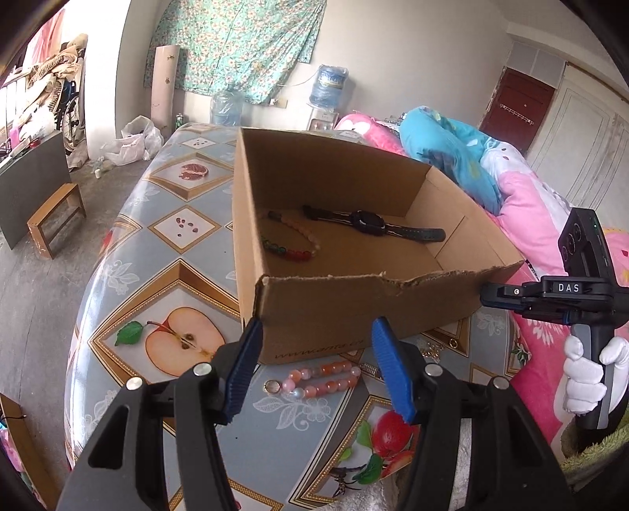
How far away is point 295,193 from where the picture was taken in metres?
0.308

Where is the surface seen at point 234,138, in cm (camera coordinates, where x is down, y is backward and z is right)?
(-28.9, -47.7, -18.2)

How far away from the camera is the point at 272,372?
0.176 m

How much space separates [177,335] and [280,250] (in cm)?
13.9

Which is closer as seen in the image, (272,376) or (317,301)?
(317,301)

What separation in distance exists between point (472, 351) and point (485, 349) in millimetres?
27

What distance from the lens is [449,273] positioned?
0.149 meters

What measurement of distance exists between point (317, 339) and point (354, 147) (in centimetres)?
23.9

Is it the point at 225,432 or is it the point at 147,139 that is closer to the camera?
the point at 225,432

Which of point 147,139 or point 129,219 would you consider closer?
point 129,219

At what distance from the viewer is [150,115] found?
1275mm

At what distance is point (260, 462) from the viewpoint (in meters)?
0.124

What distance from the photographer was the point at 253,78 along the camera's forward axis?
1476 millimetres

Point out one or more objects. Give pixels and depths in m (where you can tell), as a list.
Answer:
- black watch [370, 223]: 0.331 m
- multicoloured bead bracelet [293, 252]
- fruit-patterned table [165, 236]: 0.233 m
- small gold trinket [433, 349]: 0.230 m
- wooden stool [53, 203]
- open cardboard box [354, 315]: 0.146 m

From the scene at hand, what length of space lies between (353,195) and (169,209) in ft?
0.829

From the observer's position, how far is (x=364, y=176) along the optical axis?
1.036 ft

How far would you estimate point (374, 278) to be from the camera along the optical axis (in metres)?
0.121

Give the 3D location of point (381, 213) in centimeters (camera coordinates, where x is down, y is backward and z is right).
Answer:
(-8.4, -37.5, 10.8)
